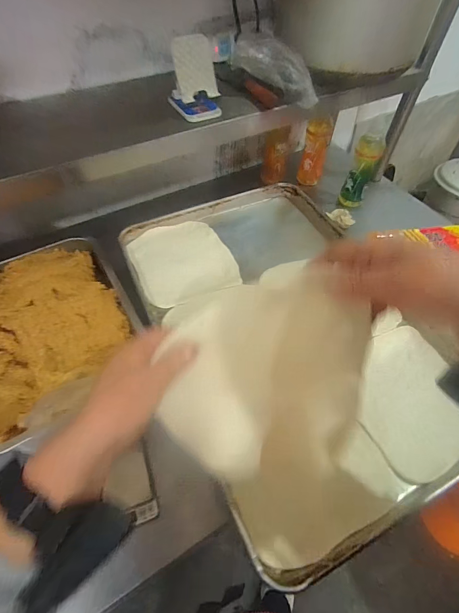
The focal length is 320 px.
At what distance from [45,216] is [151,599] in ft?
3.937

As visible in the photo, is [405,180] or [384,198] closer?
[384,198]

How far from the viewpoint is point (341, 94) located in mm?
763

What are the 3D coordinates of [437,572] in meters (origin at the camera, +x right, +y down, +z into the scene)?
(0.621, 0.792, 0.967)

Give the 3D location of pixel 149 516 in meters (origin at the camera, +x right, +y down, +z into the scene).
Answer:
(-0.120, 0.313, 0.483)

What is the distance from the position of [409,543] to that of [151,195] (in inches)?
54.16

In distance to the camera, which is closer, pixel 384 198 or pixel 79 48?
pixel 79 48

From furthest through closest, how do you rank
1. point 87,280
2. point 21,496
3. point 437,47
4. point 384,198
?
point 384,198
point 437,47
point 87,280
point 21,496

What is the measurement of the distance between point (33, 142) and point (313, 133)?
66.4 cm

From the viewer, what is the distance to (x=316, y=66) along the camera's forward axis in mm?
649

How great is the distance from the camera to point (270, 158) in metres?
0.918

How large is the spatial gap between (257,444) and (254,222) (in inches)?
18.92

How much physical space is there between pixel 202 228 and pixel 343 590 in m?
1.228

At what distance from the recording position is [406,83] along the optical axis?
796 millimetres

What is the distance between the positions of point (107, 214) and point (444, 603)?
4.878 ft

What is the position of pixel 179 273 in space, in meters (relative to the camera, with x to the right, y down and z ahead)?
(-0.093, -0.061, 0.600)

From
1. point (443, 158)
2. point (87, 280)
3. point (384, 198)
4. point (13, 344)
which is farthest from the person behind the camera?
point (443, 158)

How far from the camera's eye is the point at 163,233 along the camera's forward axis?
0.646 m

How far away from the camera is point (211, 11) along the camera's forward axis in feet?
2.302

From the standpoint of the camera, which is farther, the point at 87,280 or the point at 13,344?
the point at 87,280

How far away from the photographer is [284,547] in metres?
0.365

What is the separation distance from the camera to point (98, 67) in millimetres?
681

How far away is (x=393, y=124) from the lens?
89.4 cm
